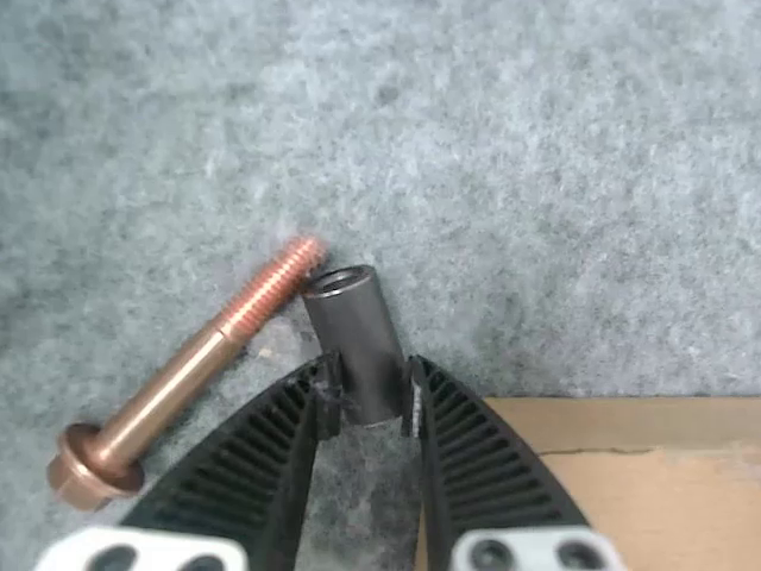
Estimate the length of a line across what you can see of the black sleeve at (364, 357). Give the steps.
Actual size ~ 3.7 cm
Edges: (334, 271), (386, 420)
Size in the image = sqrt((386 - 334)**2 + (420 - 271)**2) = 158 px
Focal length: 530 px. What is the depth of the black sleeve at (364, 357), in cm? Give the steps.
Distance = focal length * actual size / size in the image = 530 * 3.7 / 158 = 12.4 cm
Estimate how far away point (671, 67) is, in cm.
16.3
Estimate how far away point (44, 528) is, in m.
0.12
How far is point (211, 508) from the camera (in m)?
0.08
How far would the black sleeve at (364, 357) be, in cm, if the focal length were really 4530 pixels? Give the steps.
Distance = focal length * actual size / size in the image = 4530 * 3.7 / 158 = 106.1 cm
